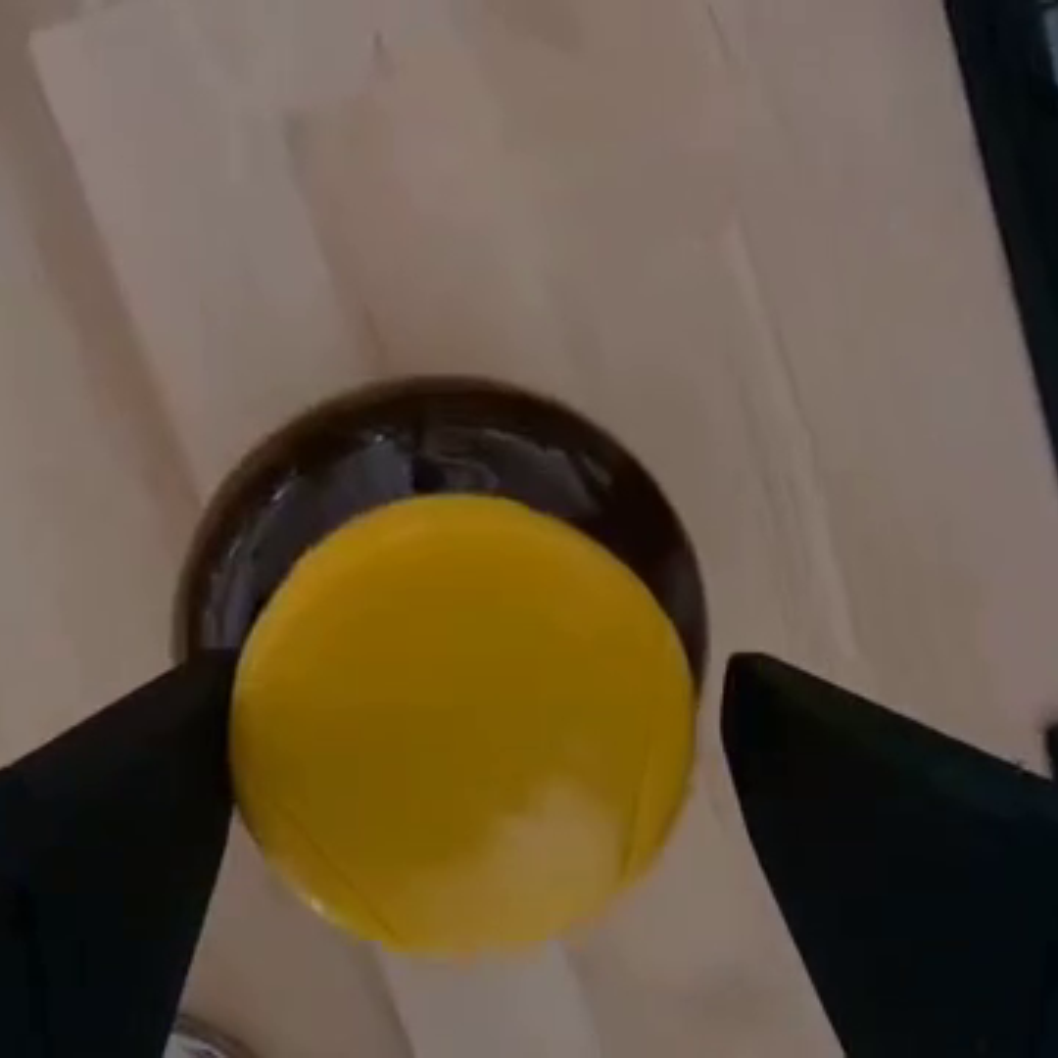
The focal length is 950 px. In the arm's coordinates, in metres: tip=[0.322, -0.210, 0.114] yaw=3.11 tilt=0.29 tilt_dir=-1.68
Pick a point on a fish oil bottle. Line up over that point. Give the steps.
Fish oil bottle: at (459, 715)
Where the gripper would land: (499, 704)
Gap right in the picture ≈ -0.006 m
Gap up in the picture ≈ 0.002 m
Picture right, in the arm's axes = (cos(yaw), sin(yaw)) = (cos(3.11), sin(3.11)) = (-1.000, 0.032)
Picture up, in the arm's axes = (-sin(yaw), cos(yaw)) = (-0.032, -1.000)
Move = gap right × picture right + gap up × picture up = -0.006 × (-1.000, 0.032) + 0.002 × (-0.032, -1.000) = (0.006, -0.002) m
Target = tip + move = (0.322, -0.210) + (0.006, -0.002) = (0.328, -0.212) m
Distance to move = √(0.006² + (-0.002)²) = 0.006 m
Lined up before the move (within 0.02 m)? 0.006 < 0.02, so yes
